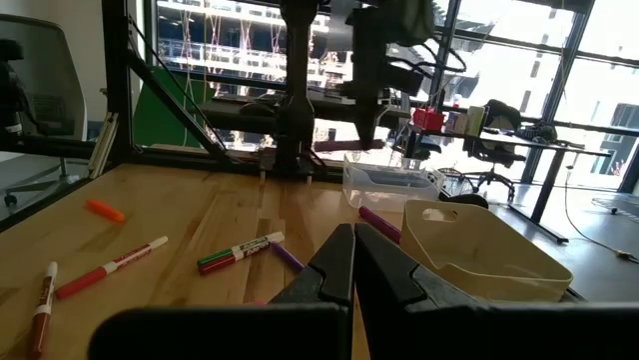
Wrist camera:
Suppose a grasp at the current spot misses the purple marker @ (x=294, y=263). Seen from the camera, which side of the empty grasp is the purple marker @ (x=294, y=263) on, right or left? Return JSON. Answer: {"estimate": "left"}
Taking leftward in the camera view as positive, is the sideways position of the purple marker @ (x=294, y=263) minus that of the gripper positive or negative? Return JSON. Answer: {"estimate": "positive"}
